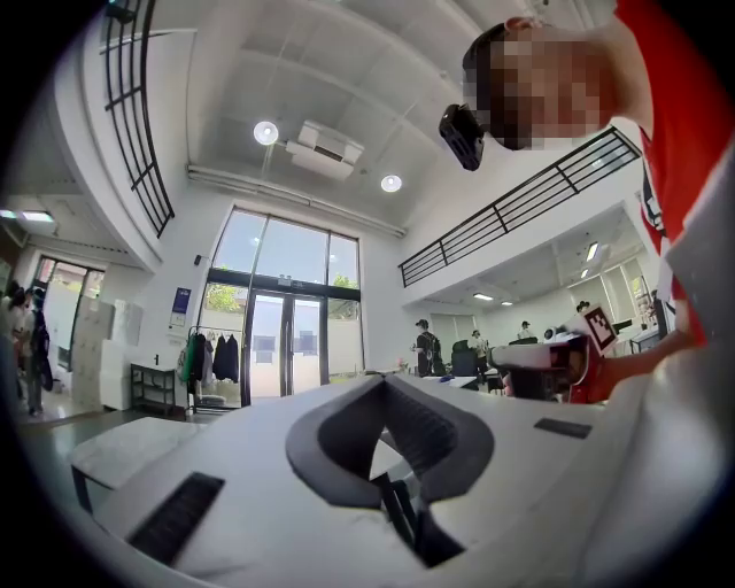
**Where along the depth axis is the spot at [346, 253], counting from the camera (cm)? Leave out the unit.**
443.3

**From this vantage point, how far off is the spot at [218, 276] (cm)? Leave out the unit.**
257.2

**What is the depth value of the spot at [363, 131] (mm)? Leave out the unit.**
2914

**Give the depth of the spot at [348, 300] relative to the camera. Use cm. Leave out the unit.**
402.4

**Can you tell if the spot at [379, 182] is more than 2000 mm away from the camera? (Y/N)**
Y

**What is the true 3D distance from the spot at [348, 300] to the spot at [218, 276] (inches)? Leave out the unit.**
107.8

